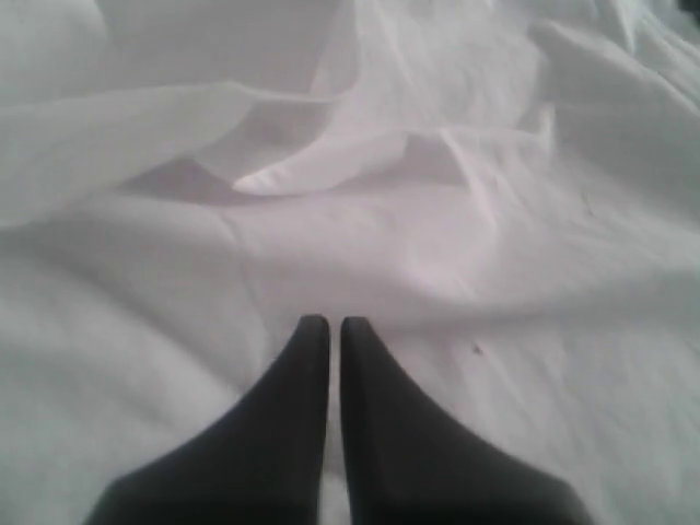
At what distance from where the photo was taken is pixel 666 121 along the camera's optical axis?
254mm

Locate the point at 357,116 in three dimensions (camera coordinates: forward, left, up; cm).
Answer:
(21.2, -0.4, 4.8)

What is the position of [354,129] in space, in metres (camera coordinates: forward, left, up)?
(0.208, -0.003, 0.042)

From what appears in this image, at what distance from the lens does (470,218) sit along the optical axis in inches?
8.19

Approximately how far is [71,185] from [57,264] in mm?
24

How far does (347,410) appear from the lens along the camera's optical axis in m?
0.098

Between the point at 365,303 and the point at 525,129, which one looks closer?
the point at 365,303

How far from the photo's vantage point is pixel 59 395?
155 millimetres

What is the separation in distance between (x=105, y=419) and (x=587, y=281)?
18.4 centimetres

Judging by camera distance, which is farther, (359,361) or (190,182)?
(190,182)

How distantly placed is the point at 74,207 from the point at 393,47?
13.7 centimetres

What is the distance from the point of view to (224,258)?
0.171 meters

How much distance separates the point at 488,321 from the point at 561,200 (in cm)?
6.9

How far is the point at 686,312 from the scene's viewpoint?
23.3 cm

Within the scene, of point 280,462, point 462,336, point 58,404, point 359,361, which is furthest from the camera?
point 462,336

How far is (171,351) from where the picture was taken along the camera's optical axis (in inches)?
6.38

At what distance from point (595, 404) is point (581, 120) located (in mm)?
125

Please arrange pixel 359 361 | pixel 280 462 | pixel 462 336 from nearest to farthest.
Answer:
1. pixel 280 462
2. pixel 359 361
3. pixel 462 336

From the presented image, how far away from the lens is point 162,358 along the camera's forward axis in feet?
0.527

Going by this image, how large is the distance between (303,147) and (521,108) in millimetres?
107

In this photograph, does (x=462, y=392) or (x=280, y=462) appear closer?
(x=280, y=462)

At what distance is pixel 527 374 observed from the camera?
0.200m

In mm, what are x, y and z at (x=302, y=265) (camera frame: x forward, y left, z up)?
(175, 15, -9)
